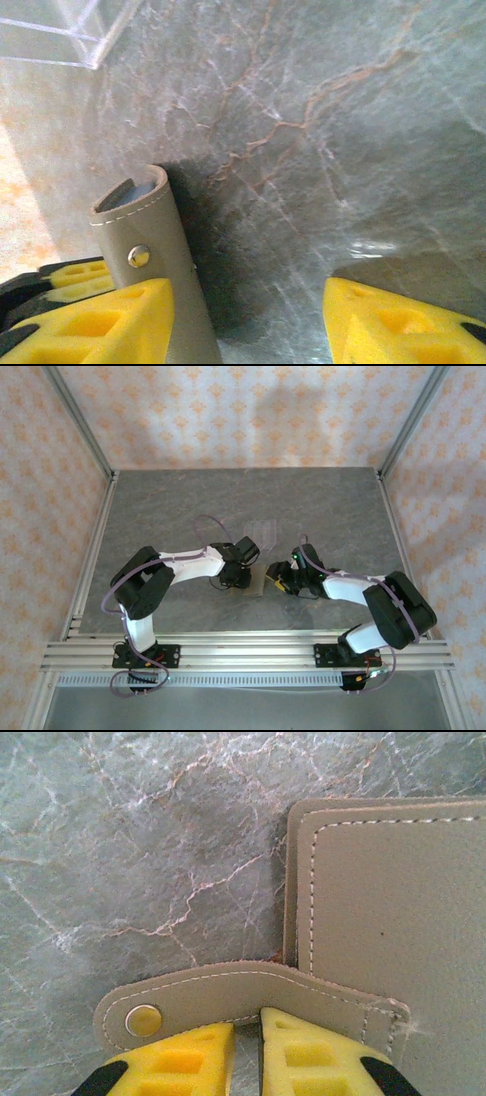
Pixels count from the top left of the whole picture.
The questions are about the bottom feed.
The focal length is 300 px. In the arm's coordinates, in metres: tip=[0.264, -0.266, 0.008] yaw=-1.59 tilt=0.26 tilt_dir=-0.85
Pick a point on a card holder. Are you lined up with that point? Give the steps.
Card holder: pixel (395, 906)
Spot straight below the gripper: (243, 1025)
Offset right in the picture ≈ 0.033 m
Offset up in the picture ≈ 0.041 m
Picture right, in the arm's axes = (cos(yaw), sin(yaw)) = (cos(-1.59), sin(-1.59)) = (-0.019, -1.000)
Picture up, in the arm's axes = (-sin(yaw), cos(yaw)) = (1.000, -0.019)
Move = offset right × picture right + offset up × picture up = 0.033 × (-0.019, -1.000) + 0.041 × (1.000, -0.019) = (0.040, -0.034) m
Goal = tip + move = (0.264, -0.266) + (0.040, -0.034) = (0.304, -0.300) m
Distance to move = √(0.040² + (-0.034)²) = 0.052 m
Lined up (within 0.02 m)? 0.052 ≥ 0.02, so no
